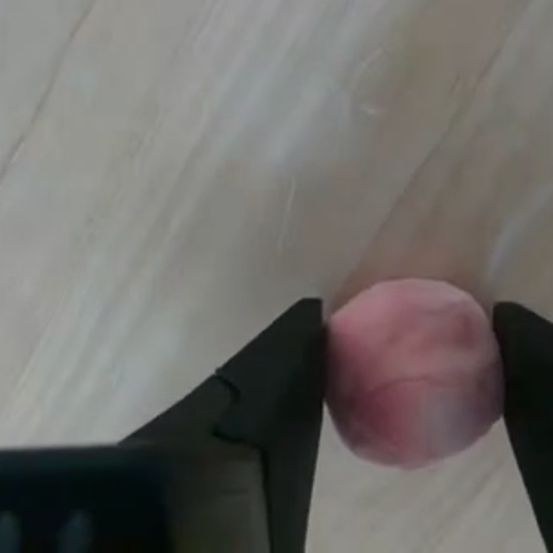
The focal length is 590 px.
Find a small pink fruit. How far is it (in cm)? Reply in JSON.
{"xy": [408, 373], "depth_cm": 9.1}
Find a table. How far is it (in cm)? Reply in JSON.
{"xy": [142, 135], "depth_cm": 10.8}
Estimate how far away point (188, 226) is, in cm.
11.1
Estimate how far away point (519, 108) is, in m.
0.103
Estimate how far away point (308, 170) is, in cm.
10.7
